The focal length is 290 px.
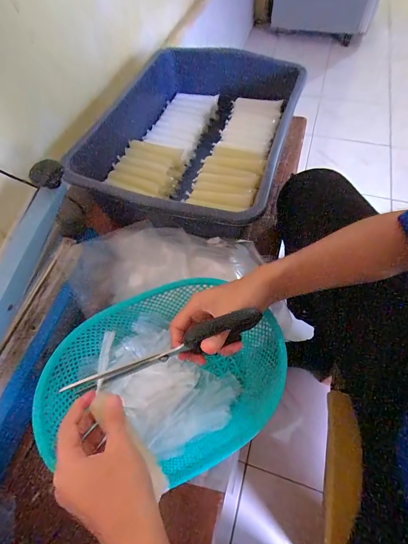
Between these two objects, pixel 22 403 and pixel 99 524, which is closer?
pixel 99 524

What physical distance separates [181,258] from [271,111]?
0.46m

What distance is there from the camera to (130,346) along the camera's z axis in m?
0.43

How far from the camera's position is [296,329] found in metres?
0.69

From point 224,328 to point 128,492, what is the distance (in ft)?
0.54

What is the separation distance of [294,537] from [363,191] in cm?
138.3

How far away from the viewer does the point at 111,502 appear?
0.24 metres

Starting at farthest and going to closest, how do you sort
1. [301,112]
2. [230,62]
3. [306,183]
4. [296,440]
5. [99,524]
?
[301,112]
[230,62]
[296,440]
[306,183]
[99,524]

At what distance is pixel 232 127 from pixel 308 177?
279 mm

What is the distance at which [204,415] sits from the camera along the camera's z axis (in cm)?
39.9

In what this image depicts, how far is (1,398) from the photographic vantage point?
1.271 feet

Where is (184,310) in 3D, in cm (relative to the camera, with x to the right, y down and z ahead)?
(-2.3, 4.5, 34.1)

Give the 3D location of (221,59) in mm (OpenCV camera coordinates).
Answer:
(46, -554, 757)

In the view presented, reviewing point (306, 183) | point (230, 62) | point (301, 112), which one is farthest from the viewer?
point (301, 112)

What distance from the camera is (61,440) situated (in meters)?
0.26

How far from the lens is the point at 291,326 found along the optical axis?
2.287 feet

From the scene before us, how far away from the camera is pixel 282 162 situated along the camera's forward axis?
0.71 meters

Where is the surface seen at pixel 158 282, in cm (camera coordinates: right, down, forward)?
(-7.8, 1.8, 49.8)

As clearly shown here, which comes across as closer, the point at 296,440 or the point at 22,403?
the point at 22,403

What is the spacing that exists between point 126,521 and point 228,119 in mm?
776

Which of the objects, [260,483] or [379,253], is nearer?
[379,253]

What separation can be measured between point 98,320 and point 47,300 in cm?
10.1

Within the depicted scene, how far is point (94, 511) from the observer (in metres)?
0.24
